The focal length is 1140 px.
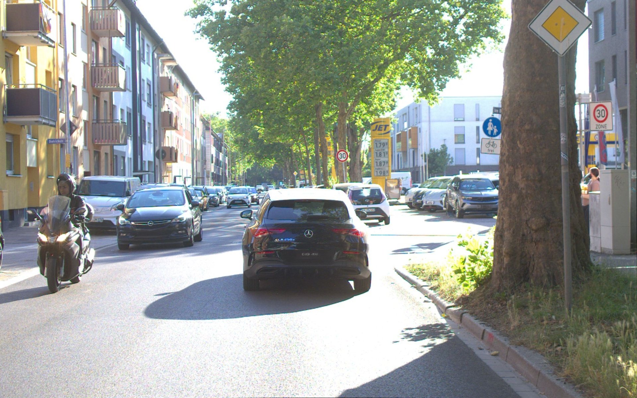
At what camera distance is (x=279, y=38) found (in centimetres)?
5227

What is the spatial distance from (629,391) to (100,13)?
170 feet

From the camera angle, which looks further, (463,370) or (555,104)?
(555,104)

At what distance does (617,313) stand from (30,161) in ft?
108

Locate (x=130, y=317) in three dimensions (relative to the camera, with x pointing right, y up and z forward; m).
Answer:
(-2.12, -1.40, 13.02)

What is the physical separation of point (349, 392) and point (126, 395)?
5.32ft

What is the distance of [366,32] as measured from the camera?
5111cm

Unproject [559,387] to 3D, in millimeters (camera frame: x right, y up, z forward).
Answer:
(1753, -1380, 8197)

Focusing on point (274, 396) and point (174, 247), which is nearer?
point (274, 396)

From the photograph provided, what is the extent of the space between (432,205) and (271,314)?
38623 millimetres

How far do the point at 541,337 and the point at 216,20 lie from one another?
4608cm

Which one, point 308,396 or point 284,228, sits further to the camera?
point 284,228

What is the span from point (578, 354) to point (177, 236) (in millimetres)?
19018

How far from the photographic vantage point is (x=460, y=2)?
164 ft

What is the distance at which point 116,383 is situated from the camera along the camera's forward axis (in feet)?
28.5

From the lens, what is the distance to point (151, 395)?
8172 mm

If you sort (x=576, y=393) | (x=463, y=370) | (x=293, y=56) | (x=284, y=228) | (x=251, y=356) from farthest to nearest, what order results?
(x=293, y=56) > (x=284, y=228) > (x=251, y=356) > (x=463, y=370) > (x=576, y=393)

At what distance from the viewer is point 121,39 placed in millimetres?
62669

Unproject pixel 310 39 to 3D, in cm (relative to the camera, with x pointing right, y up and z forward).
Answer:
(-25, 648, 4772)

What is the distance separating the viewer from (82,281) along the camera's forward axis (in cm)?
1837

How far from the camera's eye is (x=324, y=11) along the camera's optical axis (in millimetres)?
50304

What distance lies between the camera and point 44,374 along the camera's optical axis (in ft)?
30.0

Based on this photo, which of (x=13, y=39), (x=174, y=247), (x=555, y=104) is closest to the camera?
(x=555, y=104)
